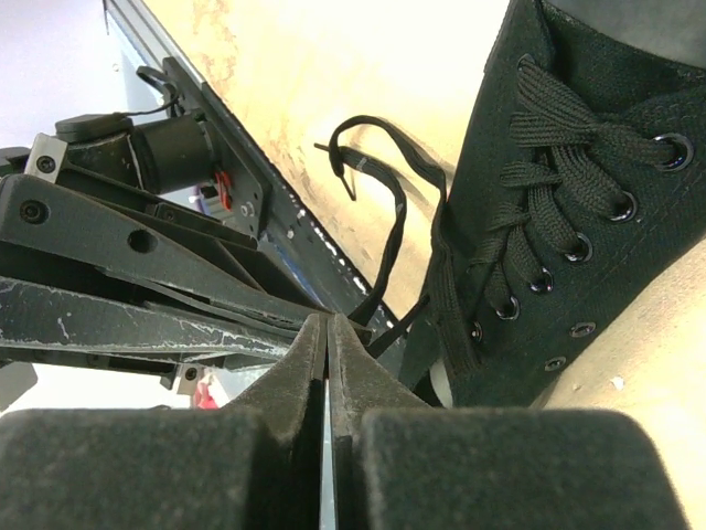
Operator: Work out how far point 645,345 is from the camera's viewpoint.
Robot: About 7 in
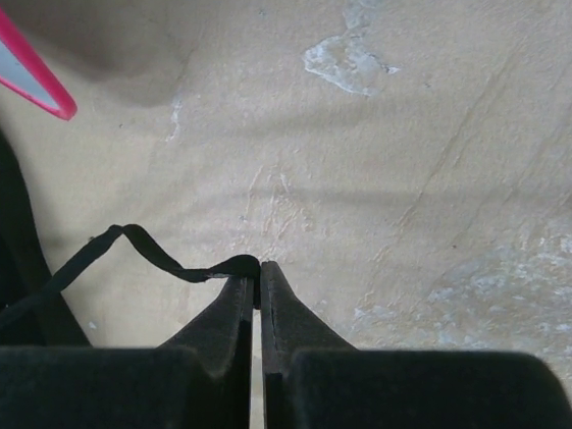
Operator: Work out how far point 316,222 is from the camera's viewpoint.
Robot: About 8 in
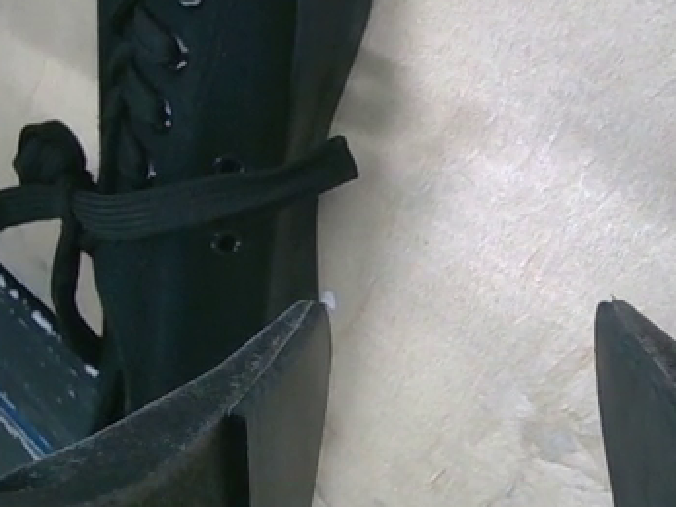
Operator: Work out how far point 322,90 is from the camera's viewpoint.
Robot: About 9 in
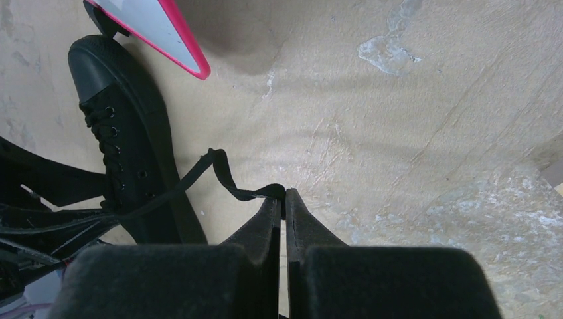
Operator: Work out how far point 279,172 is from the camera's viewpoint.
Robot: About 9 in
